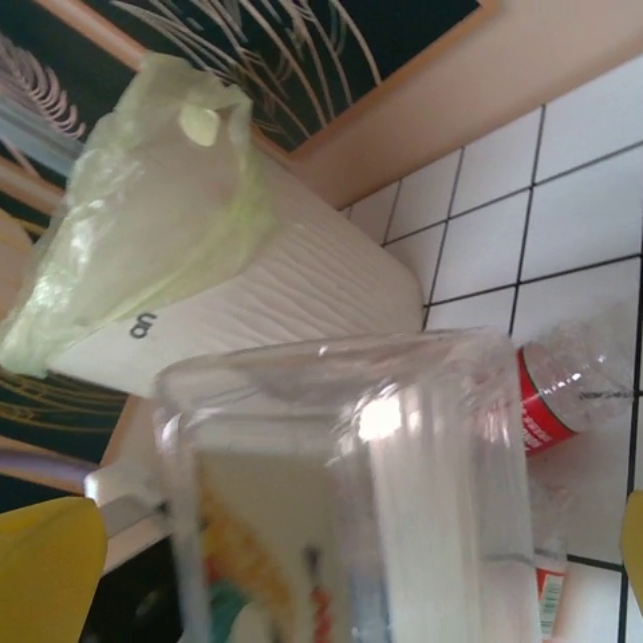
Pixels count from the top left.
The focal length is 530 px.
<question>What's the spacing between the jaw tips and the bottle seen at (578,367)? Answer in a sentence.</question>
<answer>The distance from the fingertips to the bottle seen at (578,367) is 24.4 cm.</answer>
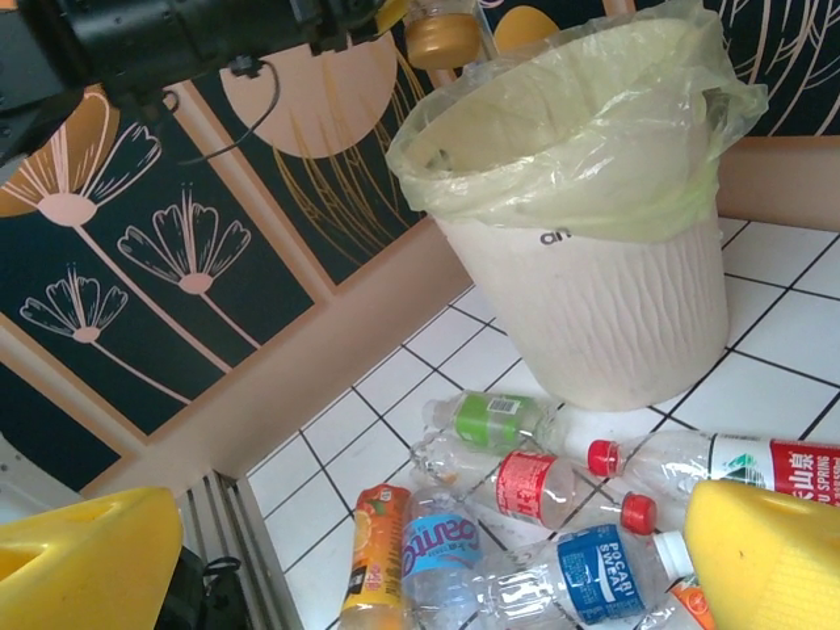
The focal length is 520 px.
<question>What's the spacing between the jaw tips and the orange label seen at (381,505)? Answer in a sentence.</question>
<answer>The distance from the fingertips to the orange label seen at (381,505) is 44.1 cm.</answer>
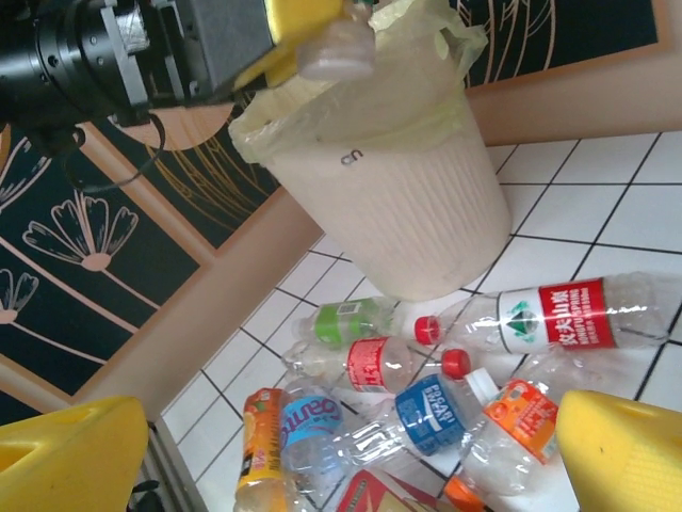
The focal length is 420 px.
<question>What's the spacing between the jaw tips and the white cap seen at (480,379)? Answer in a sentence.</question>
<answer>The distance from the fingertips to the white cap seen at (480,379) is 32.0 cm.</answer>
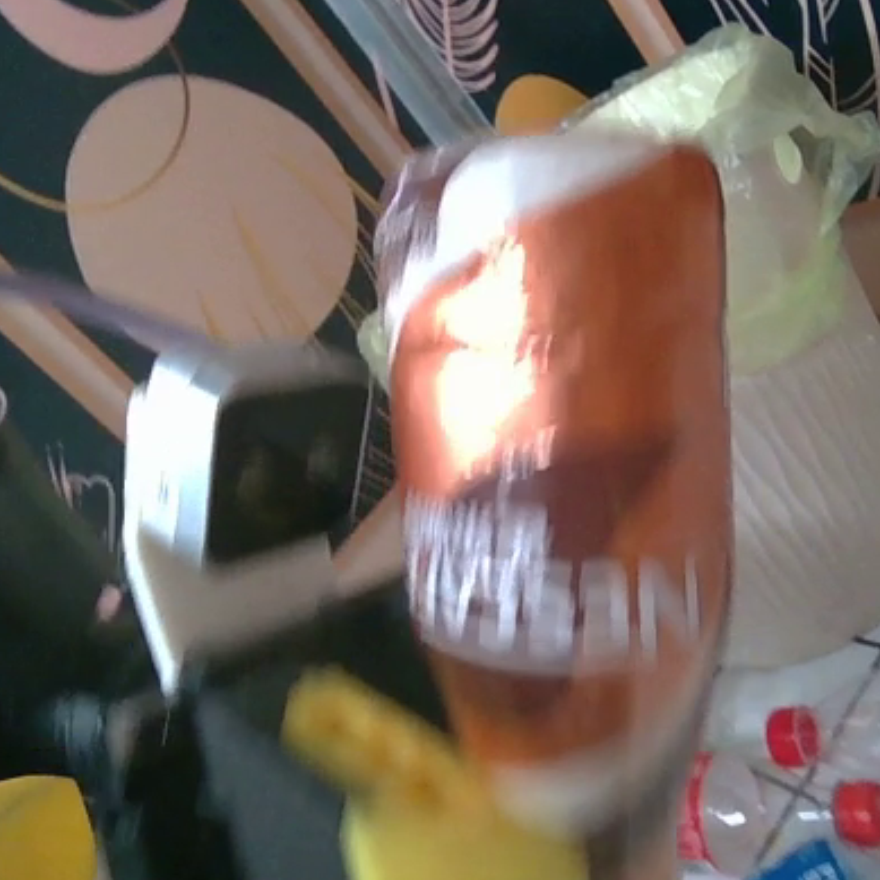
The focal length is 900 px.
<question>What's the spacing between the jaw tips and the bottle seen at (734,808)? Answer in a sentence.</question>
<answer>The distance from the fingertips to the bottle seen at (734,808) is 40.3 cm.</answer>
